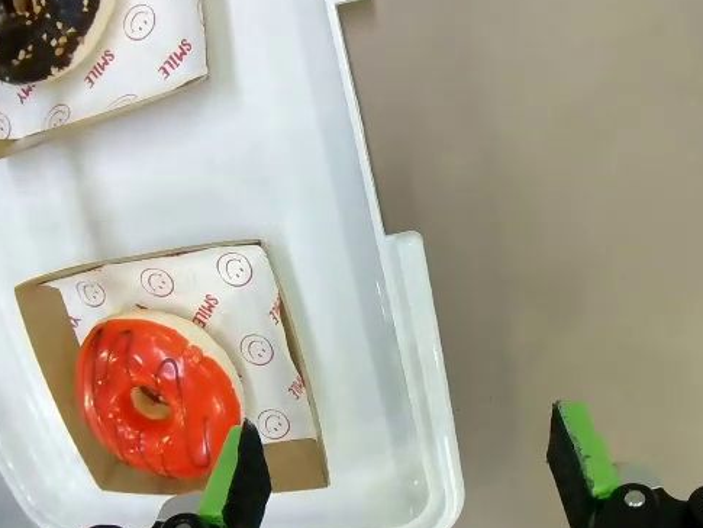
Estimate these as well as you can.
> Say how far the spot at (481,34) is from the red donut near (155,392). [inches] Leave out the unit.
9.0
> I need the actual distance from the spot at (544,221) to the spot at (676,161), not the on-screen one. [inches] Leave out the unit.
3.0
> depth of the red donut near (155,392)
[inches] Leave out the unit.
9.7
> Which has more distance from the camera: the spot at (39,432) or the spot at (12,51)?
spot at (39,432)
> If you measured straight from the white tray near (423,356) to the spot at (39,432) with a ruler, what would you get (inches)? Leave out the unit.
9.9
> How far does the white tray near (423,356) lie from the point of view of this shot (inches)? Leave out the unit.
9.1
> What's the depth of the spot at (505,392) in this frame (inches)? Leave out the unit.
10.3
